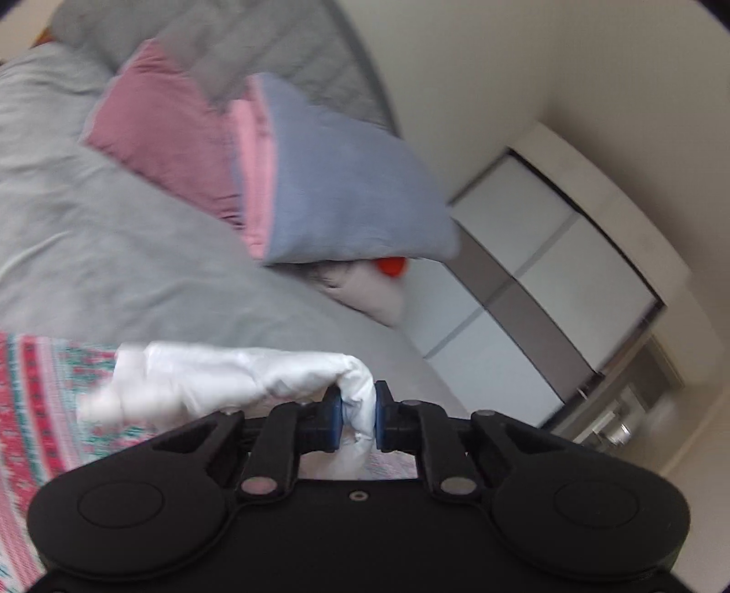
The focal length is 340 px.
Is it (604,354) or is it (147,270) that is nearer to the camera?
(147,270)

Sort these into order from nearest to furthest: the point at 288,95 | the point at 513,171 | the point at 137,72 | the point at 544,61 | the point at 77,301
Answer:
the point at 77,301 → the point at 137,72 → the point at 288,95 → the point at 544,61 → the point at 513,171

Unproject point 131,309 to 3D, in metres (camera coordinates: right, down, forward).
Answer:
(-0.208, 0.001, 0.263)

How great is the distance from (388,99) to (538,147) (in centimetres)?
163.2

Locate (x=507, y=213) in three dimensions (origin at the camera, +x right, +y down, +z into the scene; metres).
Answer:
(1.115, -0.696, 2.253)

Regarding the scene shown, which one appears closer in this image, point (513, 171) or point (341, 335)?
point (341, 335)

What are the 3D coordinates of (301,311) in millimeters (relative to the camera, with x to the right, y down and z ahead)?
(-109, 8, 669)

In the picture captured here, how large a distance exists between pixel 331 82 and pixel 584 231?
79.24 inches

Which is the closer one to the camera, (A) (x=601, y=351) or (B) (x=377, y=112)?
(B) (x=377, y=112)

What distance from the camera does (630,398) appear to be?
298.3 centimetres

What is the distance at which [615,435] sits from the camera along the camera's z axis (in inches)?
116.13

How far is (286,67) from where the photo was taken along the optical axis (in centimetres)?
81.8

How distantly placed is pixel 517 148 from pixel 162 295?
2.731 m

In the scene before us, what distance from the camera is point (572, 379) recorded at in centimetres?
187.2

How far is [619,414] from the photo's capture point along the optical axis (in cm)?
302.0

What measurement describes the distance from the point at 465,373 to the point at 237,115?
2.006 metres

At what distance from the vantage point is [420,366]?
1302mm

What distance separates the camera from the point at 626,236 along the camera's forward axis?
183.1 cm

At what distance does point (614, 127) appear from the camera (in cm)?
172.6

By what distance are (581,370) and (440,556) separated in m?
2.372

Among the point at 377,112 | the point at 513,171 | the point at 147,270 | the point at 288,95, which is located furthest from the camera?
the point at 513,171

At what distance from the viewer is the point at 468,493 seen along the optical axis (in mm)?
57

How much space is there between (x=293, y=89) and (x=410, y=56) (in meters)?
0.757
